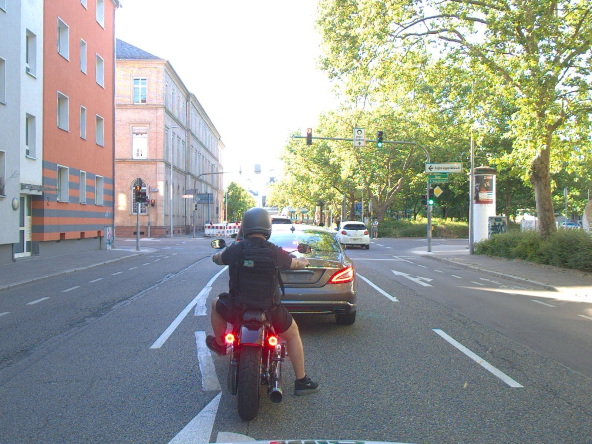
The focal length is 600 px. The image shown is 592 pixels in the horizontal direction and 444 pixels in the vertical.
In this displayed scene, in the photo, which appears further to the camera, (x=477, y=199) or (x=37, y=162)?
(x=477, y=199)

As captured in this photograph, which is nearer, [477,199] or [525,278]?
[525,278]

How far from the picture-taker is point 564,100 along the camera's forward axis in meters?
20.1

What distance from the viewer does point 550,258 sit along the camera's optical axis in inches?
783

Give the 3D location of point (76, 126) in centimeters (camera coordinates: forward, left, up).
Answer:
(2512, 931, 386)

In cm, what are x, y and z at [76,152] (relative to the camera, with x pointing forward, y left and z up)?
(2515, 931, 282)

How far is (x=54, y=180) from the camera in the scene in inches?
893

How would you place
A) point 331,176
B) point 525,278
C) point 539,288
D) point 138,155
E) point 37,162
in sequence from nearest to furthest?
point 539,288 → point 525,278 → point 37,162 → point 138,155 → point 331,176

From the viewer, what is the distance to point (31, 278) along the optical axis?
15579 mm

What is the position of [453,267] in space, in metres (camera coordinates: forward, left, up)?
(21.43, -5.63, -1.55)

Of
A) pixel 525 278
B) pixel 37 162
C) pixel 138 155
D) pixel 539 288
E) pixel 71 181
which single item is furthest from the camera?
pixel 138 155

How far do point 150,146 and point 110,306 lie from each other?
3858 centimetres

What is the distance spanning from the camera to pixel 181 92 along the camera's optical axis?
186ft

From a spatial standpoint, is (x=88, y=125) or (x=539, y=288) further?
(x=88, y=125)

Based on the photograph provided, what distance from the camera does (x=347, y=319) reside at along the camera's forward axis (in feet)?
28.6

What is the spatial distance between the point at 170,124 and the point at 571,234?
38.8m

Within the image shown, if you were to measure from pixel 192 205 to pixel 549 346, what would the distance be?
5734cm

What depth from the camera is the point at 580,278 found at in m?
16.1

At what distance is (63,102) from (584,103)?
1989 cm

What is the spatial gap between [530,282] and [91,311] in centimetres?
1153

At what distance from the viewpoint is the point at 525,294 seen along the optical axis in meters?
13.4

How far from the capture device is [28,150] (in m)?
21.1

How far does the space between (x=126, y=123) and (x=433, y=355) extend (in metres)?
44.7
